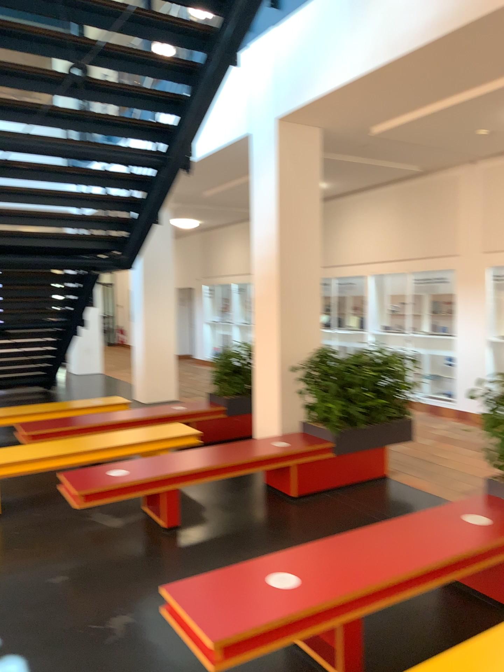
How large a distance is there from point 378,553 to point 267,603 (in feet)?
2.30

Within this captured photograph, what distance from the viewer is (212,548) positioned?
3.86m

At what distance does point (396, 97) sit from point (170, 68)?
1875 mm

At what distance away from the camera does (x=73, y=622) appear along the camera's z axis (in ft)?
9.86

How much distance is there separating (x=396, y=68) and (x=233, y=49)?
4.22 ft

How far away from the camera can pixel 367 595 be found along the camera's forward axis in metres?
2.49

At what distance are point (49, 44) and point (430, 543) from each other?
4141mm

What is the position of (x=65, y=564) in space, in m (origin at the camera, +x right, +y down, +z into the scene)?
(-1.21, 1.54, 3.65)

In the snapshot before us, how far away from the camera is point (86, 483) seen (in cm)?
407

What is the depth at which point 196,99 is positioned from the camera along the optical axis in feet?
15.5

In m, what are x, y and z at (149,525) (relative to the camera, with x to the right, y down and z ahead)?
(-0.78, 1.51, 4.30)

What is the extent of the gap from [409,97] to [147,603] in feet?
13.8

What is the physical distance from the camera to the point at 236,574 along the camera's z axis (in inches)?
102

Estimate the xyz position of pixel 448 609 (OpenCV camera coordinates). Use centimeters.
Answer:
(109, 155, 308)

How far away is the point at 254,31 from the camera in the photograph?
435 cm

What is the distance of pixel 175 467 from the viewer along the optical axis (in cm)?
436

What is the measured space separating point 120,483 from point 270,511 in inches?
50.5

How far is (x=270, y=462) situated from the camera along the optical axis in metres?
4.55
